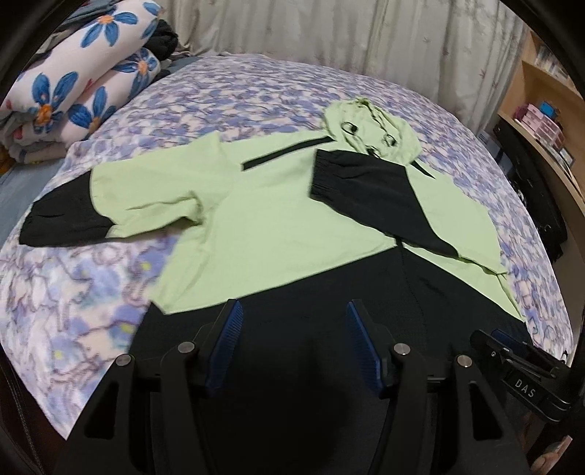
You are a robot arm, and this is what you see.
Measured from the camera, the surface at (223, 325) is 9.1 cm away.
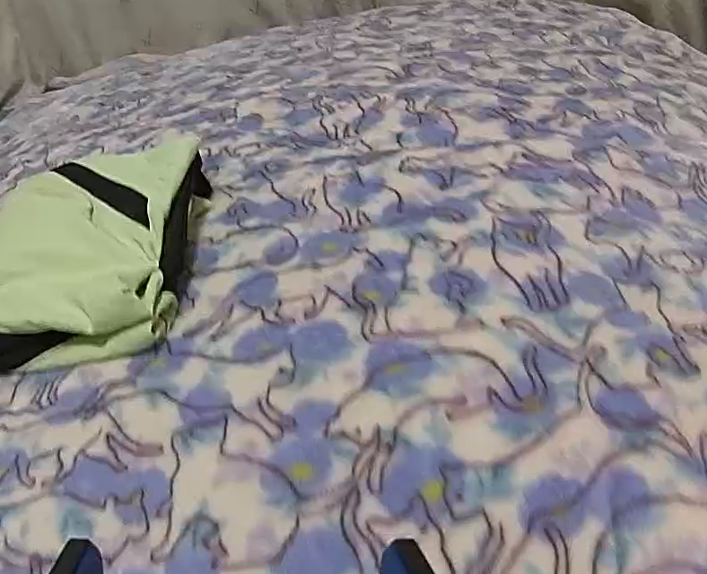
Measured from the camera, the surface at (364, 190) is 52.4 cm away.
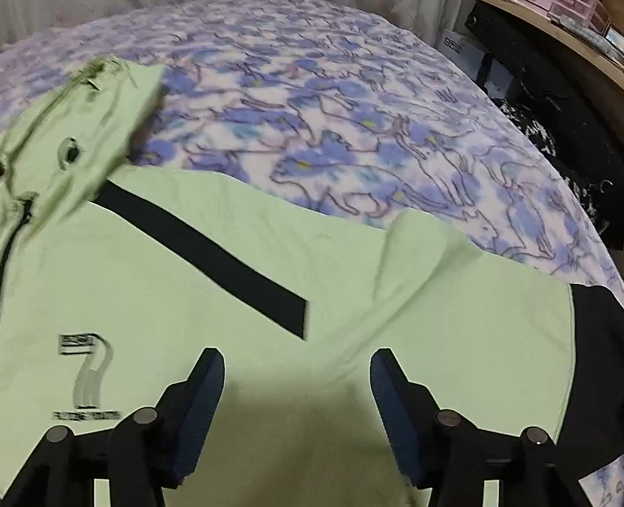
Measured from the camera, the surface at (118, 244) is 20.2 cm away.
